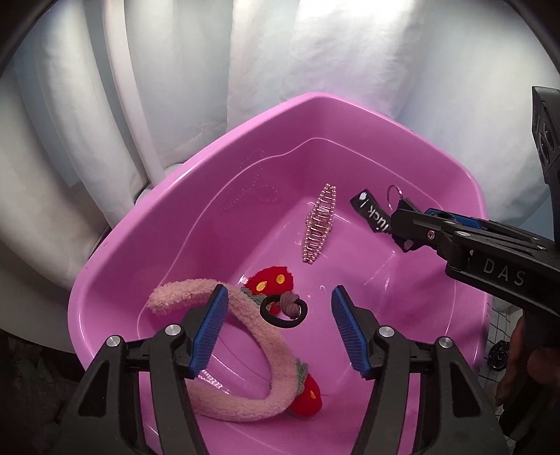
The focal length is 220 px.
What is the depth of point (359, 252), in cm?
32.2
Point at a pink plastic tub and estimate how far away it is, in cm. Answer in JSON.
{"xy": [195, 168], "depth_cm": 14.1}
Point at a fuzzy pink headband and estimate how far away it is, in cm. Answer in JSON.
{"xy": [282, 369], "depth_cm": 19.1}
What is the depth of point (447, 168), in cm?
19.6
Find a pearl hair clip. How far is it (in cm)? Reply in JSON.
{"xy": [320, 224], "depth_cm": 30.5}
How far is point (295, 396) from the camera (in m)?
0.16
